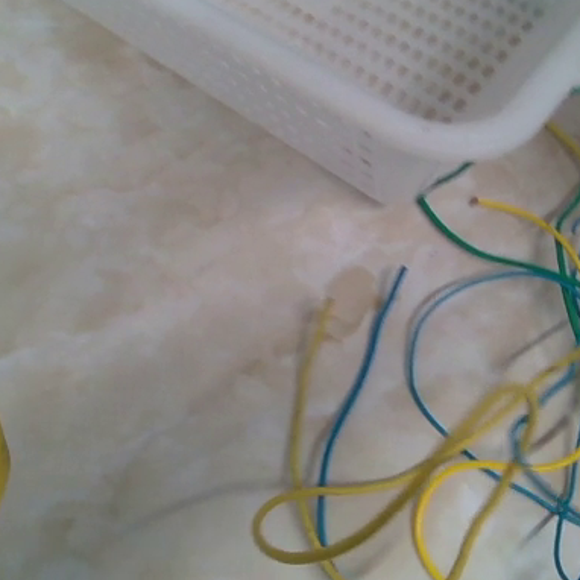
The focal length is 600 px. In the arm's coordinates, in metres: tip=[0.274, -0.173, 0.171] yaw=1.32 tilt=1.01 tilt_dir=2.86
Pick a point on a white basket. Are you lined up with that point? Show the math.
White basket: at (397, 11)
Spot straight below the gripper: (282, 529)
Gap right in the picture ≈ 0.063 m
Gap up in the picture ≈ 0.281 m
Picture right, in the arm's axes = (cos(yaw), sin(yaw)) = (cos(1.32), sin(1.32)) = (0.248, 0.969)
Picture up, in the arm's axes = (-sin(yaw), cos(yaw)) = (-0.969, 0.248)
Move = gap right × picture right + gap up × picture up = 0.063 × (0.248, 0.969) + 0.281 × (-0.969, 0.248) = (-0.257, 0.131) m
Goal = tip + move = (0.274, -0.173) + (-0.257, 0.131) = (0.017, -0.042) m
Distance to move = √((-0.257)² + 0.131²) = 0.288 m
Lined up (within 0.02 m)? 0.288 ≥ 0.02, so no
